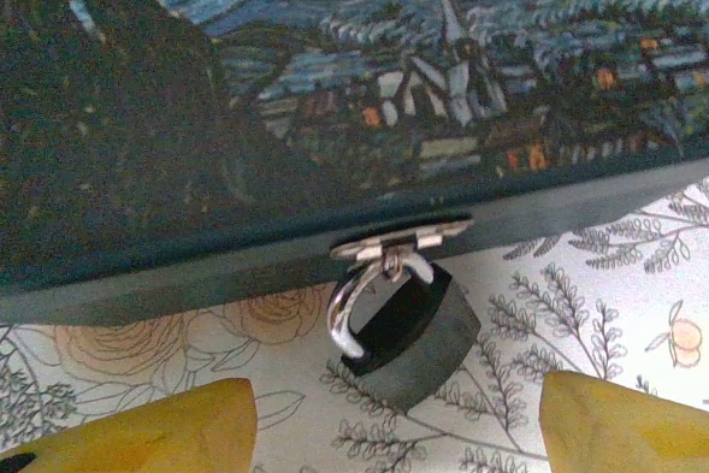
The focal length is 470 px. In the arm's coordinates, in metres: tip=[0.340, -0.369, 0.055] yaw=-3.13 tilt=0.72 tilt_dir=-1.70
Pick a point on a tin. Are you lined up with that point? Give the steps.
Tin: pixel (361, 82)
Going straight down, the gripper lands at: (381, 385)
Error right in the picture ≈ -0.009 m
Error up in the picture ≈ 0.047 m
Picture right, in the arm's axes = (cos(yaw), sin(yaw)) = (cos(-3.13), sin(-3.13)) = (-1.000, -0.012)
Picture up, in the arm's axes = (-sin(yaw), cos(yaw)) = (0.012, -1.000)
Move = error right × picture right + error up × picture up = -0.009 × (-1.000, -0.012) + 0.047 × (0.012, -1.000) = (0.010, -0.047) m
New position = tip + move = (0.340, -0.369) + (0.010, -0.047) = (0.350, -0.416) m
Length of the move = √(0.010² + (-0.047)²) = 0.048 m
Lined up (within 0.02 m)? 0.048 ≥ 0.02, so no
